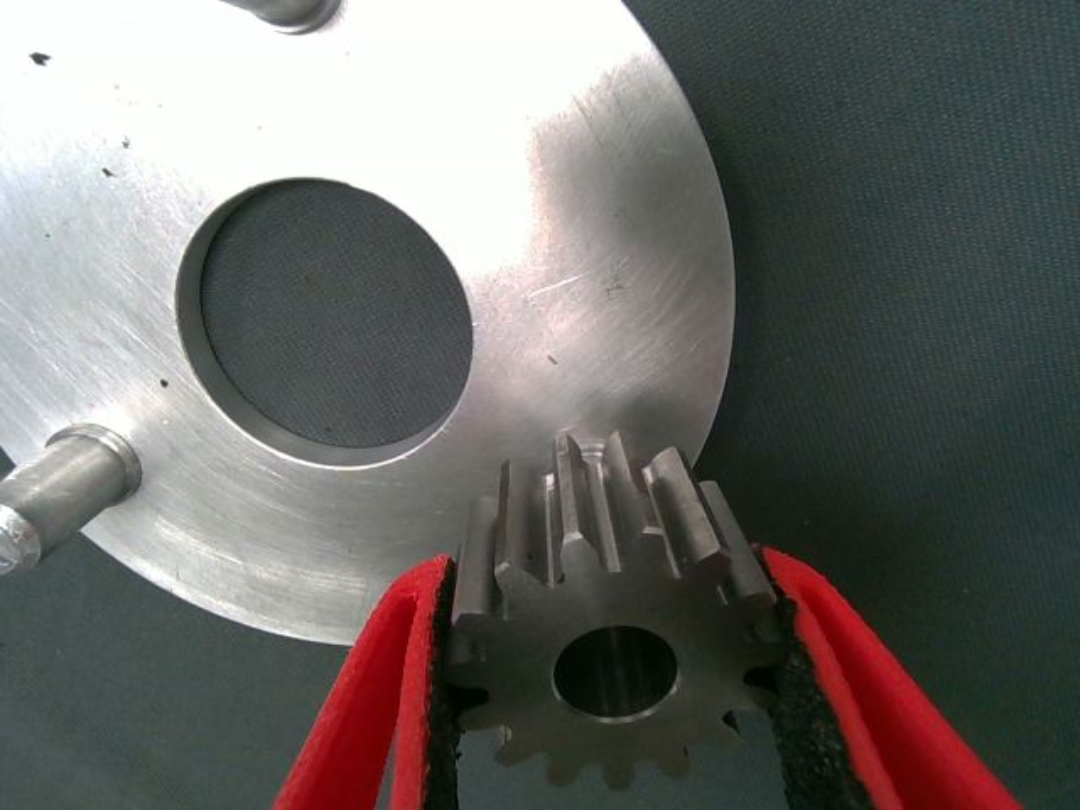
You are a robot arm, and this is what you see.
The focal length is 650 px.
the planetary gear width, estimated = 4 centimeters.
